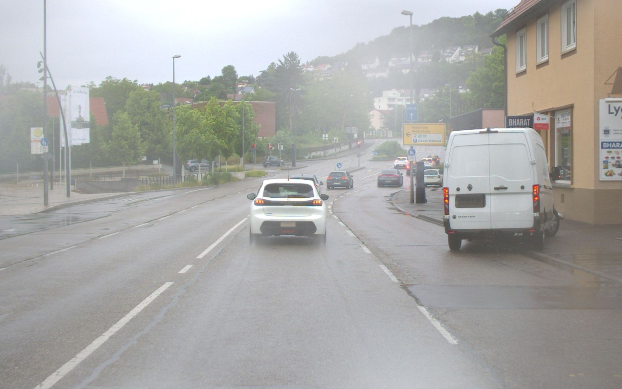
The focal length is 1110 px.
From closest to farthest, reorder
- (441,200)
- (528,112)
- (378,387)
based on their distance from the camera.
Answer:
(378,387) → (441,200) → (528,112)

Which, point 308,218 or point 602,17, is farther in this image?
point 602,17

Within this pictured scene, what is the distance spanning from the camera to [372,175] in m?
59.3

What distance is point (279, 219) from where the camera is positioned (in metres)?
23.4

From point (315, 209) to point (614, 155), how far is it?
1057 centimetres

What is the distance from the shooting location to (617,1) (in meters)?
30.0

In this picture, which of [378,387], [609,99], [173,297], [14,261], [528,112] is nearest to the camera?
[378,387]

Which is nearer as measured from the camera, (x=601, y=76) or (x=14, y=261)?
(x=14, y=261)

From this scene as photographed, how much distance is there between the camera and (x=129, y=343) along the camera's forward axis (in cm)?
998

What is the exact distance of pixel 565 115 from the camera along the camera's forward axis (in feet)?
115

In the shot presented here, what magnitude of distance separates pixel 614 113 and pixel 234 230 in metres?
10.8

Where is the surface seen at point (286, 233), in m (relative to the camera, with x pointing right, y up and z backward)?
(-0.49, -0.92, -24.11)

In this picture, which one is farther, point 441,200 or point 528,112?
point 528,112

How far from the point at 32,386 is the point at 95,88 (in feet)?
240

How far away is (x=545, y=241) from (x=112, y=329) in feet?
43.2

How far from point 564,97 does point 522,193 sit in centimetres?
1357

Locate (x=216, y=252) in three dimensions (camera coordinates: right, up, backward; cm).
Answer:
(-176, -118, -2118)

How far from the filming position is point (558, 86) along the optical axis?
3575cm

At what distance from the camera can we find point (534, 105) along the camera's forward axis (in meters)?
39.6

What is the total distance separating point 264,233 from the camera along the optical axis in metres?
23.4

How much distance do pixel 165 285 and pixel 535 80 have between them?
1057 inches

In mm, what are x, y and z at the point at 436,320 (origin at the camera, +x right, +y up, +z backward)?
(1339, -1349, -11641)

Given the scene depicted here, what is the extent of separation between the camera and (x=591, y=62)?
31.5m
